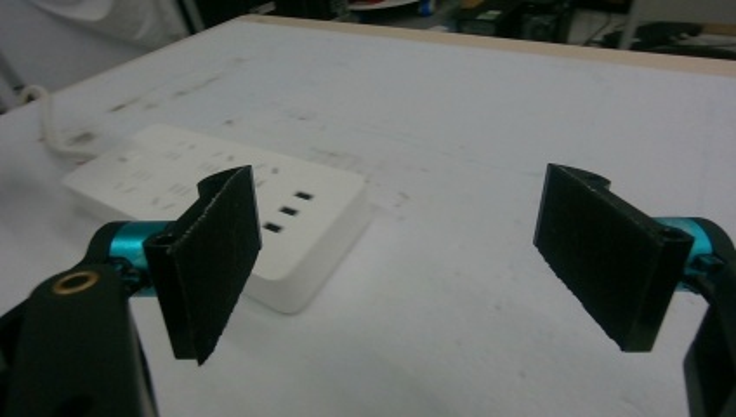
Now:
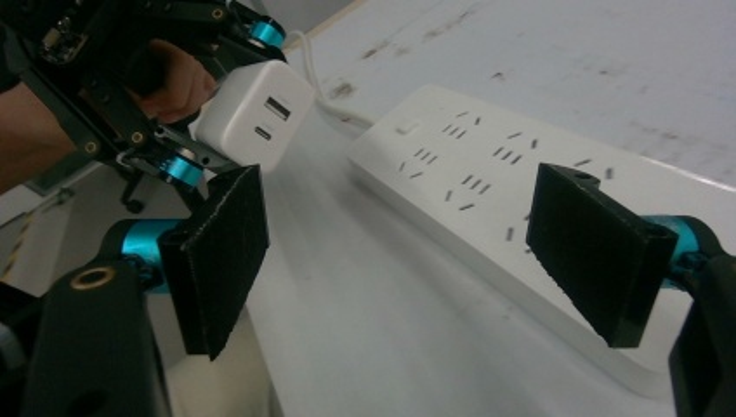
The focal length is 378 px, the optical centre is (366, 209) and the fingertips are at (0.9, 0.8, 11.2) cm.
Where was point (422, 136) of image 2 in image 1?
[142, 161]
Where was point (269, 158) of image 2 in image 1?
out of view
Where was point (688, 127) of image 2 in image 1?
[344, 149]
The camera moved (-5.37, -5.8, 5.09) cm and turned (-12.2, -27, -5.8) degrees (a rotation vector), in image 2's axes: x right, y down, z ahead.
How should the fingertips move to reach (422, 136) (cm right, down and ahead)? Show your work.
In image 1: (142, 161)
Lens distortion: small
With the camera's turn undone = (142, 161) rotated by (12.2, 27, 5.8) degrees = (346, 75)
Disparity in x = 346 - 422 = -76 px
Pixels from centre = 346 - 366 = -20 px
Depth = (focal length · move right - pixels from centre · move ahead) / disparity = (378 · (-5.37) - (-20) · 5.09) / (-76) = (-2029.86 - (-101.8)) / (-76) = -1928.06 / (-76) = 25.4 cm
Right of the camera = (x - centre x) · depth / focal length = (422 - 366) · 25.4 / 378 = 3.8 cm
Down from the camera = (y - centre y) · depth / focal length = (136 - 209) · 25.4 / 378 = -4.9 cm
From the fingertips = (right, down, depth) - fingertips = (3.8, -4.9, 25.4) - (0.9, 0.8, 11.2) = (2.9, -5.7, 14.2) cm
Between the fingers? no
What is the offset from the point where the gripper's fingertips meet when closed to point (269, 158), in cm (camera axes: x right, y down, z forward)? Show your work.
In image 1: out of view, so can't triangulate
Depth ≈ 16.5 cm
Right of the camera = (x - centre x) · depth / focal length = (269 - 366) · 16.5 / 378 = -4.2 cm
Down from the camera = (y - centre y) · depth / focal length = (158 - 209) · 16.5 / 378 = -2.2 cm
From the fingertips = (right, down, depth) - fingertips = (-4.2, -2.2, 16.5) - (0.9, 0.8, 11.2) = (-5.1, -3.0, 5.3) cm
Between the fingers? no
